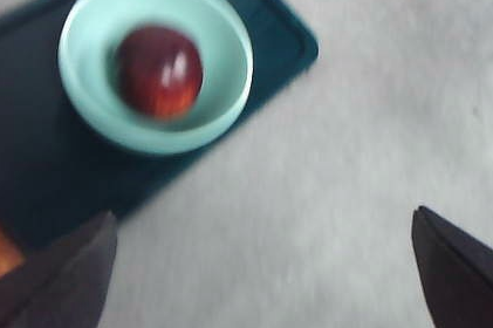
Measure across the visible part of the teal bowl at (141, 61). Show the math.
Physical span ≈ 12.5 cm
Edges: (59, 61), (252, 61)
Apparent span = 252 − 59 = 193 px
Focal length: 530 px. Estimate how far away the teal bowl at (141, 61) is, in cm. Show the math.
Distance from the camera = focal length × physical span ÷ apparent span = 530 × 12.5 ÷ 193 = 34.3 cm
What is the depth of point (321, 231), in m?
0.390
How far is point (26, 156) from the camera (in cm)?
34.2
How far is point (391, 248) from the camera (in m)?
0.403
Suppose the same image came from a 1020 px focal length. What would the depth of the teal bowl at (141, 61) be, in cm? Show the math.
Distance from the camera = focal length × physical span ÷ apparent span = 1020 × 12.5 ÷ 193 = 66.1 cm
